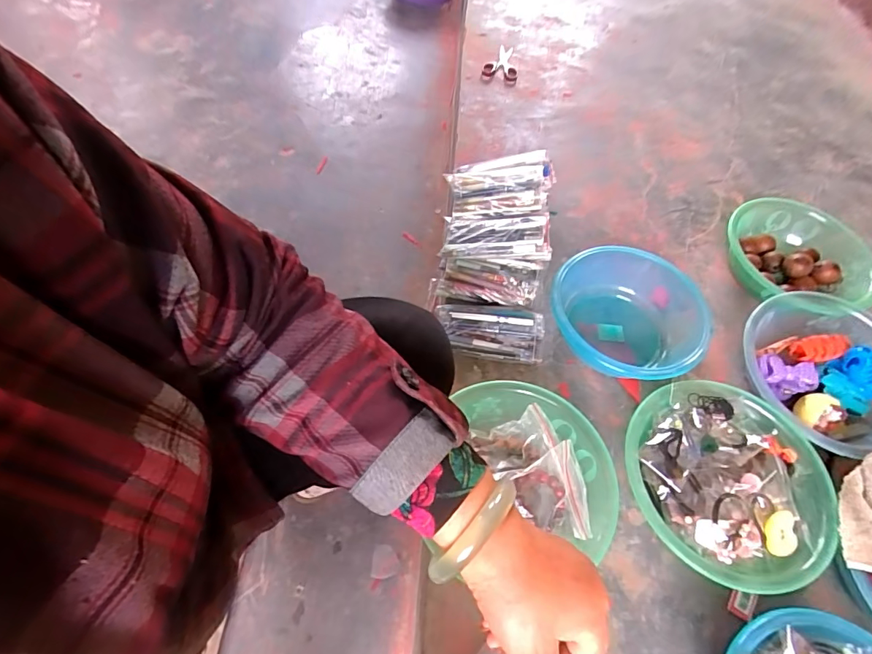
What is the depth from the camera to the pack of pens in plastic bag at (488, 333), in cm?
66.5
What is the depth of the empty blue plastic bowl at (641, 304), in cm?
66.8
